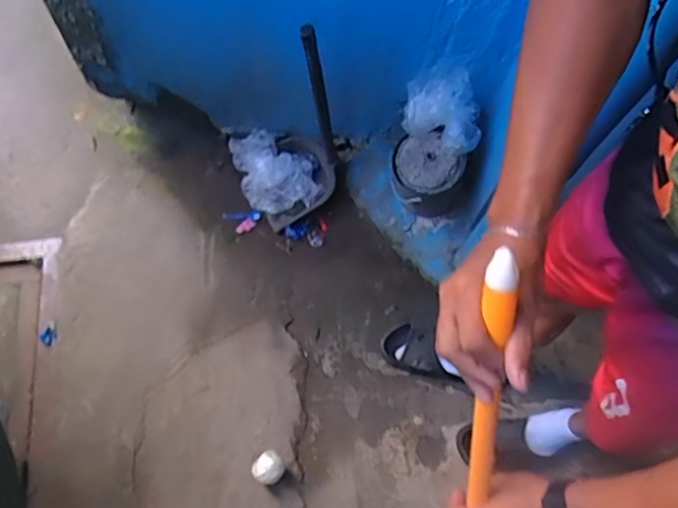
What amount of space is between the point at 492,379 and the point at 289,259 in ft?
4.041

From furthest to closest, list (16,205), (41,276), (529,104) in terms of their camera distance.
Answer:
(16,205)
(41,276)
(529,104)

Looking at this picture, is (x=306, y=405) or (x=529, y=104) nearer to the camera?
(x=529, y=104)

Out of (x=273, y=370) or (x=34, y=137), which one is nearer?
(x=273, y=370)

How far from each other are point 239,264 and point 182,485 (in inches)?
23.09

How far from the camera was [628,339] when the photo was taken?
74.2cm

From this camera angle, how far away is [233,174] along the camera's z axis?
185.3 cm

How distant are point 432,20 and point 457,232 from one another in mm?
552

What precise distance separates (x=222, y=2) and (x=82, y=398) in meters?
1.046

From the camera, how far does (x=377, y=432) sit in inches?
57.38

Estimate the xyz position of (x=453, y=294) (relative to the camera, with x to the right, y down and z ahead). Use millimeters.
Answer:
(95, 33, 488)

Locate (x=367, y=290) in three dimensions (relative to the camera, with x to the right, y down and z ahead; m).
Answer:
(0.079, 0.100, 1.632)

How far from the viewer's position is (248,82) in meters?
1.684

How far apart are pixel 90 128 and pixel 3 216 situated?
1.347 feet

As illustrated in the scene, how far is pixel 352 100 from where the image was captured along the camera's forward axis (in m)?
1.603

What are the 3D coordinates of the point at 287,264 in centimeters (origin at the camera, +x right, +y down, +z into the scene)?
(-14.7, 3.0, 167.7)

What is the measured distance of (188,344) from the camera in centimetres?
156.4

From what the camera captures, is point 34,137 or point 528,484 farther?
point 34,137

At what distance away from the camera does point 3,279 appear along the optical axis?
1695 millimetres

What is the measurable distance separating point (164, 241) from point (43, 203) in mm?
507

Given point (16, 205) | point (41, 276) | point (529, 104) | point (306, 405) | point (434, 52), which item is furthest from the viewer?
point (16, 205)

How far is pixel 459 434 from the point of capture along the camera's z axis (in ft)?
4.629

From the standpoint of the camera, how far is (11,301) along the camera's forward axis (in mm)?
1657
